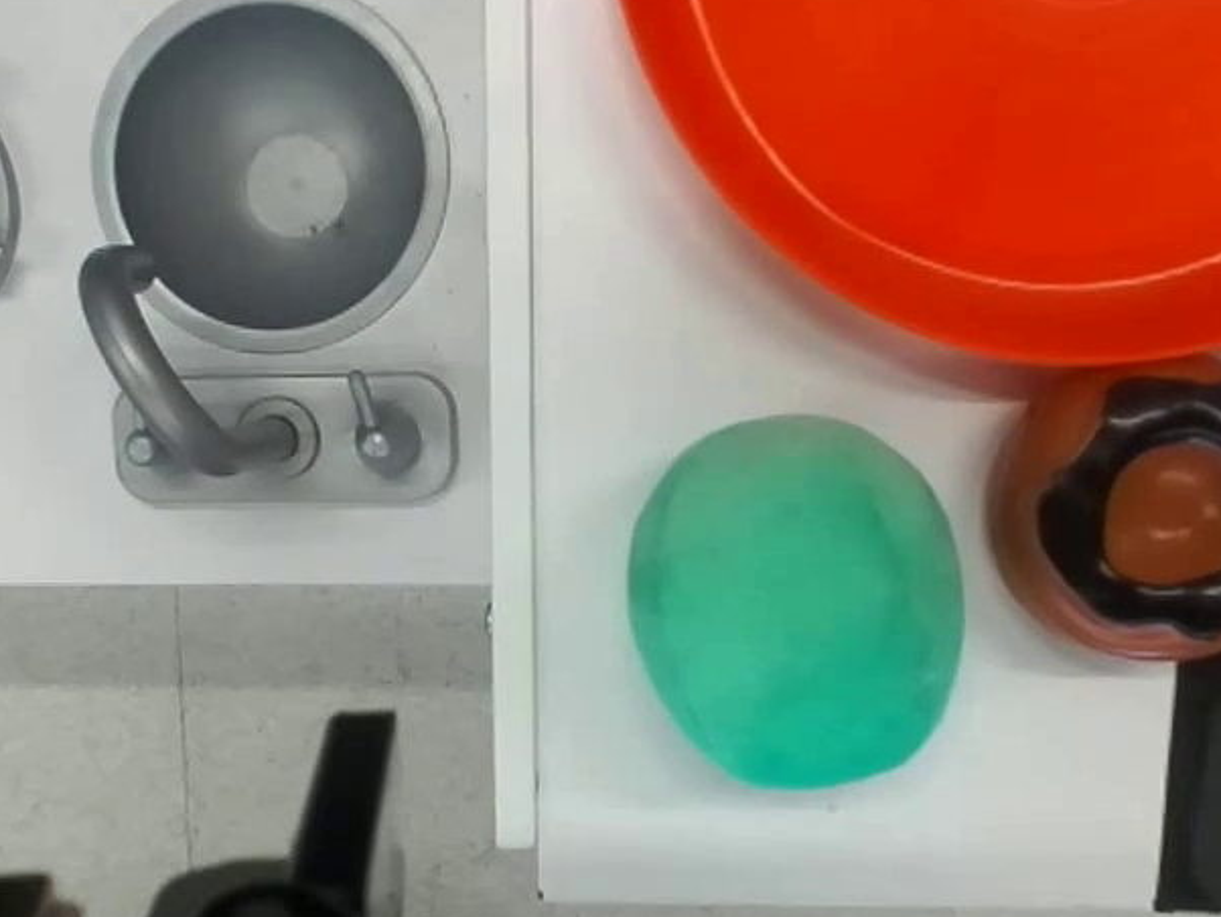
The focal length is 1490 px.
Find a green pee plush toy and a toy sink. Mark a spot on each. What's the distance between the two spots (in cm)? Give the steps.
Green pee plush toy: pixel (800, 597), depth ≈ 25.6 cm
Toy sink: pixel (276, 159), depth ≈ 70.0 cm
Offset in the image plane ≈ 26.8 cm
Depth offset = 70.0 - 25.6 = 44.4 cm
Total distance = √(offset in the image plane² + depth offset²) = √(26.8² + 44.4²) = 51.9 cm
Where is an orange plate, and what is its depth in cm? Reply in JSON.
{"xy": [1100, 118], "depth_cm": 28.6}
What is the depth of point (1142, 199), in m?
0.29
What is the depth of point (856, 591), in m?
0.26
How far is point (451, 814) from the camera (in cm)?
116.4
